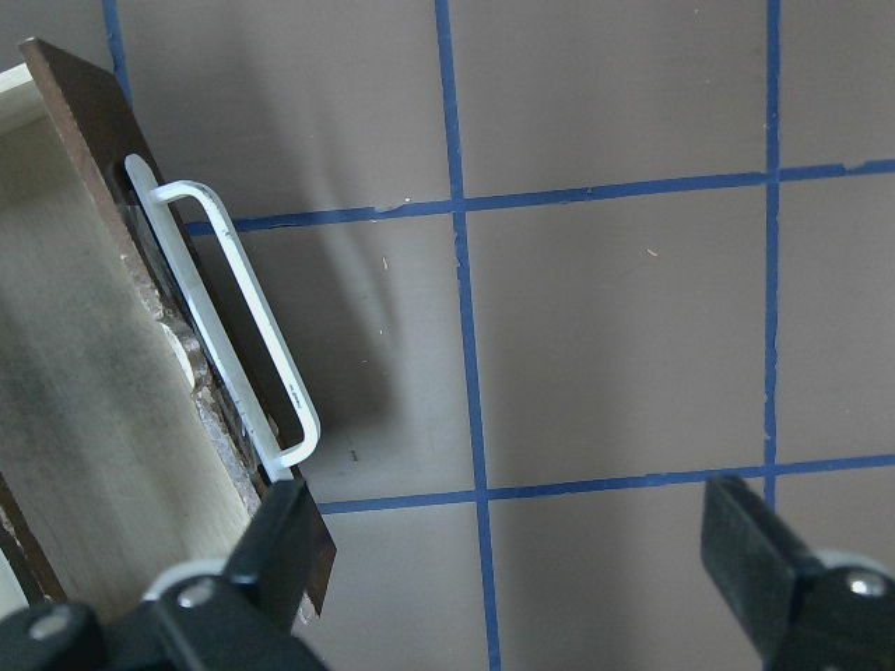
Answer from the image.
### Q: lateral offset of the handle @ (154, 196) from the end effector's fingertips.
left: 17.4 centimeters

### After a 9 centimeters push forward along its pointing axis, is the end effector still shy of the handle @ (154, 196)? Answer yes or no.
yes

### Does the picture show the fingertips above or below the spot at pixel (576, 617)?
above

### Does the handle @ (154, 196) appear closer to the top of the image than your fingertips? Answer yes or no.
yes

